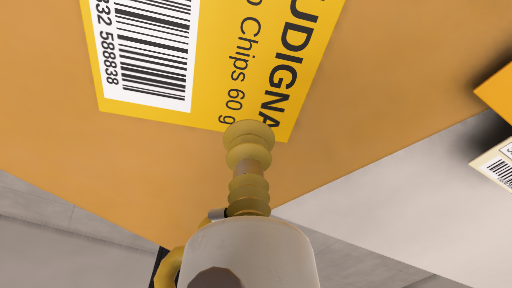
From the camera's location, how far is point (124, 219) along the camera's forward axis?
0.276m

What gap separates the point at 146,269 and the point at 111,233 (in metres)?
0.342

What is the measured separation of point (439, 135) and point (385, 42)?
13.5 cm

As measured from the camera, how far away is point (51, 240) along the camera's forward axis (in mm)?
1596

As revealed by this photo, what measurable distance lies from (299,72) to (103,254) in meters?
1.987

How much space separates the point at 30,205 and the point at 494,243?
1986 mm

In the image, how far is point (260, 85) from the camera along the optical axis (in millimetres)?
175

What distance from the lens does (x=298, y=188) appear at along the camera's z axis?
24.9cm

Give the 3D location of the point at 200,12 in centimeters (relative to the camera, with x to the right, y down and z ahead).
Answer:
(-3.1, -7.3, 14.5)

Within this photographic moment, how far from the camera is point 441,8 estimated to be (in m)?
0.148

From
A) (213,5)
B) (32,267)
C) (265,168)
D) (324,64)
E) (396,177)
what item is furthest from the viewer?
(32,267)

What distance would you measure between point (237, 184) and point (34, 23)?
0.154 meters

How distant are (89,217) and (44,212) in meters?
0.245

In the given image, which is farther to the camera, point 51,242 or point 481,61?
point 51,242

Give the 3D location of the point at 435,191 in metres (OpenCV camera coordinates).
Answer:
(0.204, 0.054, 0.297)

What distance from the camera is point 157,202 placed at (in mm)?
259

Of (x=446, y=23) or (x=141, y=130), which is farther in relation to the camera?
(x=141, y=130)

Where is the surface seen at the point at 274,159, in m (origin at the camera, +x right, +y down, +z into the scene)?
(0.016, 0.013, 0.223)

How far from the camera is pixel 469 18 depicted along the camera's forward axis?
152 mm

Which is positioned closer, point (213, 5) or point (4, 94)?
point (213, 5)

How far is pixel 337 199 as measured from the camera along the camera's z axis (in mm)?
303

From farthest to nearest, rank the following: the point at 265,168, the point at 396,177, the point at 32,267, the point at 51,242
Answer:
the point at 51,242 > the point at 32,267 > the point at 396,177 > the point at 265,168

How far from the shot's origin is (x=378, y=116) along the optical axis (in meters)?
0.196
